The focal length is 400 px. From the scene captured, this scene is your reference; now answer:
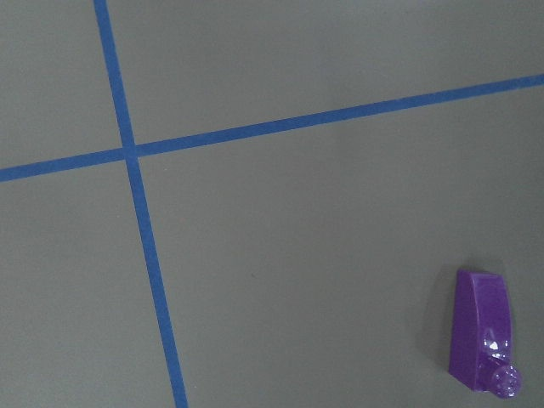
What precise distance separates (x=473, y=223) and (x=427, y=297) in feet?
0.257

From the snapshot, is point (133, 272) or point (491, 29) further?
point (491, 29)

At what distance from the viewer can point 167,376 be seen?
1.066 ft

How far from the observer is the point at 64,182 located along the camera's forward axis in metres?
0.315

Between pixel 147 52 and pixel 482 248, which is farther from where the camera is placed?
pixel 482 248

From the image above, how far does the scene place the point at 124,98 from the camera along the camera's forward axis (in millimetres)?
320

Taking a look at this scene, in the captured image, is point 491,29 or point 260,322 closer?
point 260,322

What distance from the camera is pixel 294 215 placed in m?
0.337

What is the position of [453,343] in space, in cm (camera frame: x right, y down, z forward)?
(16.1, 12.3, 35.2)

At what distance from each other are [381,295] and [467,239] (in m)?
0.094

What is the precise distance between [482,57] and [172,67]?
10.82 inches

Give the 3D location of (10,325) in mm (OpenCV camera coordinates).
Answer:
(-207, 94, 310)

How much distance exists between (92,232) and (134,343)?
0.097 metres

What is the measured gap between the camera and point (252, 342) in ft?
1.093

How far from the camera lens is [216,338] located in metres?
0.329

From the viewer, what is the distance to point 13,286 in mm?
310

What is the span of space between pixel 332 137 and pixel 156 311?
0.207 m

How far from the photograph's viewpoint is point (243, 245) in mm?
332

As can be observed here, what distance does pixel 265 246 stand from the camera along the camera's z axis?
33.4 cm

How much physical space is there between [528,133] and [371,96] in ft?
0.503

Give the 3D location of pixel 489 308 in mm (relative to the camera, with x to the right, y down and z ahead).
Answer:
(179, 85, 327)
